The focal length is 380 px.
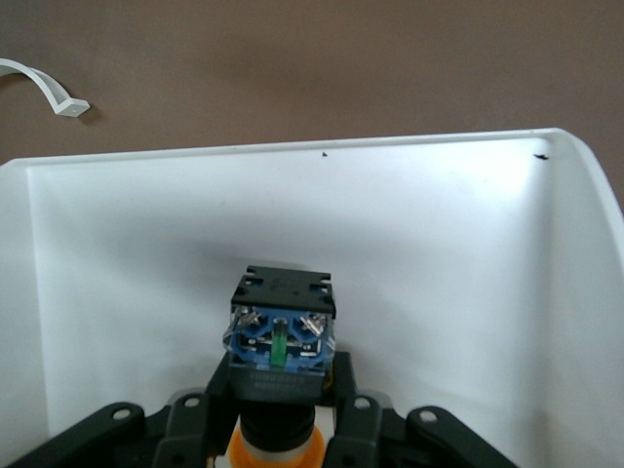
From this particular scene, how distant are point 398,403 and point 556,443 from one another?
0.240ft

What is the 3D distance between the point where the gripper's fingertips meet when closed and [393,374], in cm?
4.5

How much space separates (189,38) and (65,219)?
27.4cm

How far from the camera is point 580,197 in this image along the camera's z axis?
14.1 centimetres

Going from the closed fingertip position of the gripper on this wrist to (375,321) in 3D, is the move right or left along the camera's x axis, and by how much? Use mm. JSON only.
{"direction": "right", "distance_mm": 37}

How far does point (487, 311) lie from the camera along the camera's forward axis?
16.3 centimetres

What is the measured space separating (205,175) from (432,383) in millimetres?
137

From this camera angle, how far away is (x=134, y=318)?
0.188 metres

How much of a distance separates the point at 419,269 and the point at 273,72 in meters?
0.295

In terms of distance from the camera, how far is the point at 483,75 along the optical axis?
349mm

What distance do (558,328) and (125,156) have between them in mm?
215

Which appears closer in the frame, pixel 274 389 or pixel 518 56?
pixel 274 389

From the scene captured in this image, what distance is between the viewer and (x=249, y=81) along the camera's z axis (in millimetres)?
383

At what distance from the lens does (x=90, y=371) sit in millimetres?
188

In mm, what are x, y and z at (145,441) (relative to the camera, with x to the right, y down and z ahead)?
(-48, 59, 107)

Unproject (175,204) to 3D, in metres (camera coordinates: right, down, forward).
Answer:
(-0.066, -0.015, 0.179)

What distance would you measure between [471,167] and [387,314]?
71 millimetres

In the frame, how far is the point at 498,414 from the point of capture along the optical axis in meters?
0.168

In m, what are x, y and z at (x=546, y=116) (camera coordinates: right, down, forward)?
(0.214, -0.110, 0.344)

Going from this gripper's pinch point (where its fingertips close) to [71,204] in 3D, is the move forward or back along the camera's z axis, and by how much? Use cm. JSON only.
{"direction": "forward", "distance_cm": 3.2}

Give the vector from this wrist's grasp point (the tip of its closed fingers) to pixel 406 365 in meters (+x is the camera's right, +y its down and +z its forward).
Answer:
(0.051, -0.003, 0.000)

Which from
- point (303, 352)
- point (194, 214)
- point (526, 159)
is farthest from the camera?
point (194, 214)

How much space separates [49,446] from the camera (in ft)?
0.317

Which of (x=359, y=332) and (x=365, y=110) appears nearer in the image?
(x=359, y=332)

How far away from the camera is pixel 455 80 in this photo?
0.353 m

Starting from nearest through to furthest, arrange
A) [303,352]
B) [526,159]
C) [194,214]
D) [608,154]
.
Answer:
[303,352]
[526,159]
[194,214]
[608,154]

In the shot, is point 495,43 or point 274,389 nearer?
point 274,389
